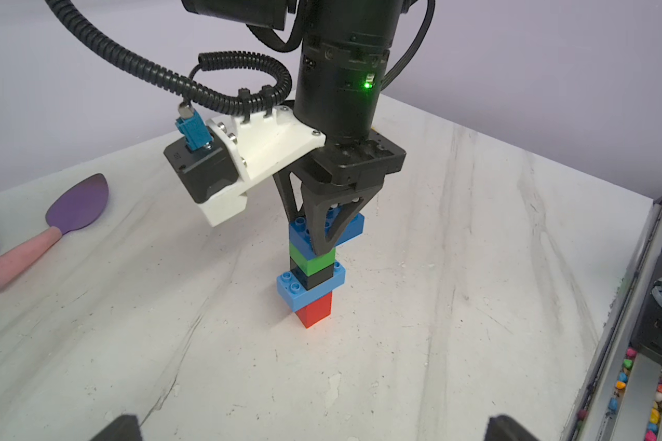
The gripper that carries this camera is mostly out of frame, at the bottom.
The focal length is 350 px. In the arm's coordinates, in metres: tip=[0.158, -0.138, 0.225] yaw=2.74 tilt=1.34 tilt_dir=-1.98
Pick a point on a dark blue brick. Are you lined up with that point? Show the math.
Dark blue brick: at (352, 230)
Where the gripper would land if it went straight down: below the picture
Error right in the picture ~ 0.032 m
Error up in the picture ~ 0.210 m
Picture right, in the arm's axes = (cos(yaw), sin(yaw)) = (cos(2.74), sin(2.74)) = (-0.920, 0.391)
Picture up, in the arm's axes = (-sin(yaw), cos(yaw)) = (-0.391, -0.920)
Move = error right * picture right + error up * picture up = 0.032 * (-0.920, 0.391) + 0.210 * (-0.391, -0.920) = (-0.112, -0.181) m
Goal = tip + move = (0.158, -0.138) + (-0.112, -0.181) = (0.046, -0.319) m
Length of the move = sqrt((-0.112)**2 + (-0.181)**2) = 0.213 m
Lined up (within 0.02 m)? 0.213 >= 0.02, so no
